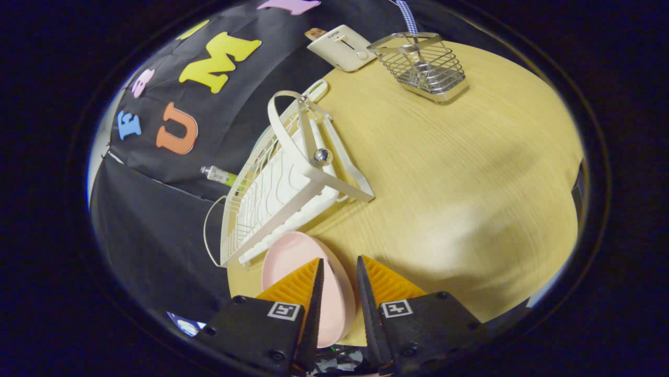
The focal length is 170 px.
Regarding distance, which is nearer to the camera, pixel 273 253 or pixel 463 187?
pixel 463 187

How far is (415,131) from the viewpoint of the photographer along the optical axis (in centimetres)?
18.2

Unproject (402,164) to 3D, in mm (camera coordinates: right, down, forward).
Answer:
(71, -36, 180)

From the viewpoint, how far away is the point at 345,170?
0.758 ft

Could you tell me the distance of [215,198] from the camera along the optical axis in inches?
36.49

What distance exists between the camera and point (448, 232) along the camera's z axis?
11.8cm

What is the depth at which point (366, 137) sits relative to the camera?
239 millimetres

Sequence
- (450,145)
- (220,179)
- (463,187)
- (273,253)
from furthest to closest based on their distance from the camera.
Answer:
(220,179), (273,253), (450,145), (463,187)

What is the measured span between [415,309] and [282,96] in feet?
2.722

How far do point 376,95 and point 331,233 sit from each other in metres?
0.292

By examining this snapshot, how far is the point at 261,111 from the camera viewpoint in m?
0.633

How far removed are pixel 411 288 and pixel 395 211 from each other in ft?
0.321

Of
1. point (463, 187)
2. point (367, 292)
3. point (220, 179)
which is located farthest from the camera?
point (220, 179)

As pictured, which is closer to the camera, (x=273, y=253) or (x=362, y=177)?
(x=362, y=177)

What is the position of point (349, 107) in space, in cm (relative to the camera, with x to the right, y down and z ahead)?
(2.1, -20.7, 31.5)

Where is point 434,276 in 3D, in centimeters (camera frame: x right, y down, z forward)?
(8.1, 8.2, 11.0)

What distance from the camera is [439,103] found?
165mm

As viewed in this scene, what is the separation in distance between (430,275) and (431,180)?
0.339 ft

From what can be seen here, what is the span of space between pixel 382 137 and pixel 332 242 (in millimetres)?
173

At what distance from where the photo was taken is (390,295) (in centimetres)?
7.5

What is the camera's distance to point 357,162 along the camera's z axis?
0.758 feet

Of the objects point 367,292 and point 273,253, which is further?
point 273,253

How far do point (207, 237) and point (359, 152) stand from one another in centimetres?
105.3
